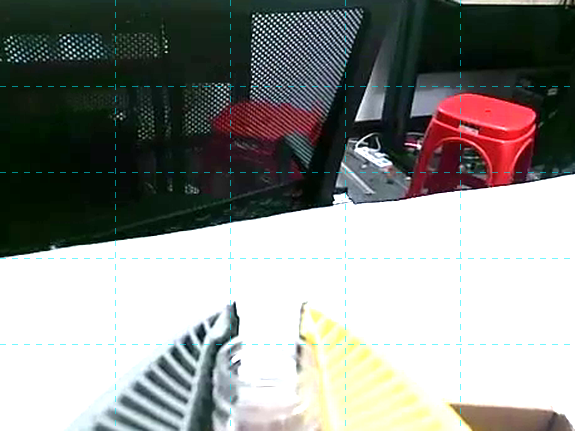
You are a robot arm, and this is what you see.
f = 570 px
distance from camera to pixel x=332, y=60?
roughly 534 millimetres
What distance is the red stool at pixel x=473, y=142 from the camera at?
roughly 1524 millimetres
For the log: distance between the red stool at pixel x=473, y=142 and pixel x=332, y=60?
roughly 1093 millimetres
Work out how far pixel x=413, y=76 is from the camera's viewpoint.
roughly 1991 millimetres
